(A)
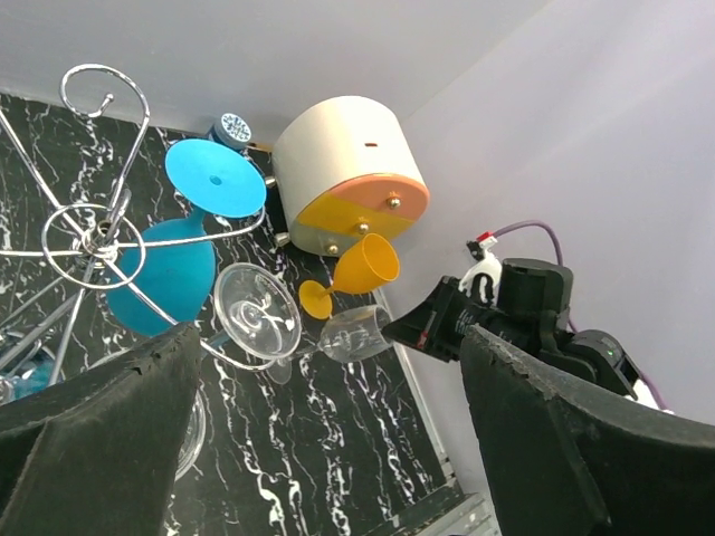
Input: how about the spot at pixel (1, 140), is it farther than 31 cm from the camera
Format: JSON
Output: {"answer": true}
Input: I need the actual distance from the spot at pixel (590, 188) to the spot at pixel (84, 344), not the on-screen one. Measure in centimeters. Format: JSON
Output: {"answer_cm": 76.6}
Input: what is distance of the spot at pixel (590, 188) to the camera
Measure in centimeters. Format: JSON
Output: {"answer_cm": 79.1}
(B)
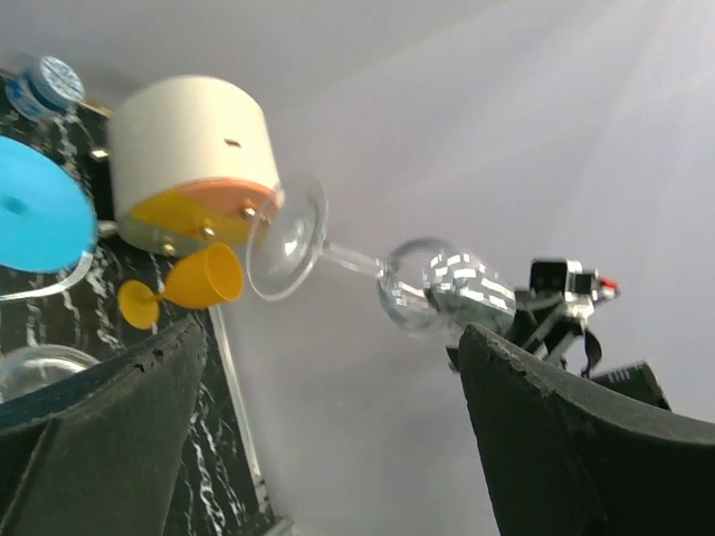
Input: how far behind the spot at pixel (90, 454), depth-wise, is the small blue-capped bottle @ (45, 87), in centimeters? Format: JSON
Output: {"answer_cm": 52.4}
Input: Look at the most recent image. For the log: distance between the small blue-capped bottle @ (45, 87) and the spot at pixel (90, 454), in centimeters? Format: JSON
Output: {"answer_cm": 68.8}
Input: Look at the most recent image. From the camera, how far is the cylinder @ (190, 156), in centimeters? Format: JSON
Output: {"answer_cm": 60.9}
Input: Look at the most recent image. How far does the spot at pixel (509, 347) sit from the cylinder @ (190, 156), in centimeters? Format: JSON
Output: {"answer_cm": 57.5}
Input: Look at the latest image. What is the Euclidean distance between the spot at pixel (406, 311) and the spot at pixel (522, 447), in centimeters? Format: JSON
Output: {"answer_cm": 20.8}
